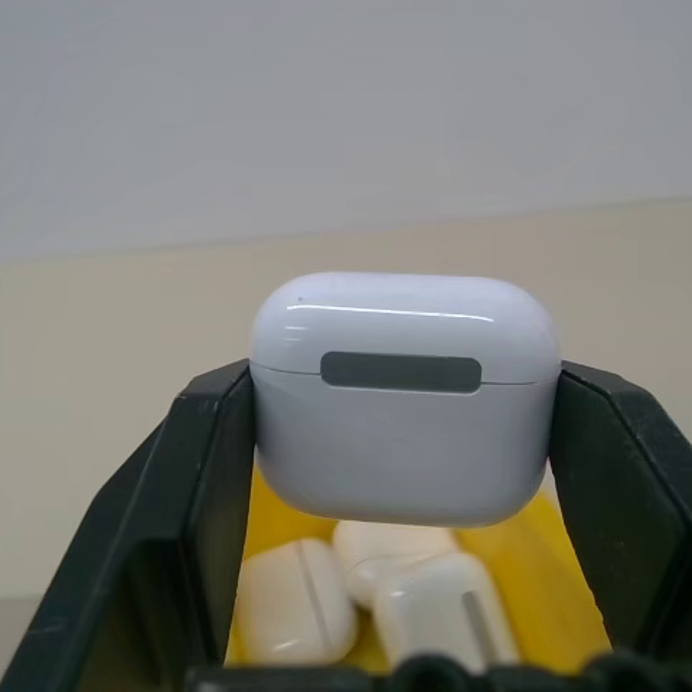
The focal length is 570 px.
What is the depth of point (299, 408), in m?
0.089
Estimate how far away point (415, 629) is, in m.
0.197
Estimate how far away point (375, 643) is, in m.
0.216
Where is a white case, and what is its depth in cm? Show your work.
Position in the image: (407, 388)
Opposite edges: (255, 390), (552, 407)
Apparent size = sqrt((552 - 255)**2 + (407 - 390)**2) = 297 px
True size ~ 4.6 cm
Distance = focal length * true size / apparent size = 570 * 4.6 / 297 = 8.8 cm
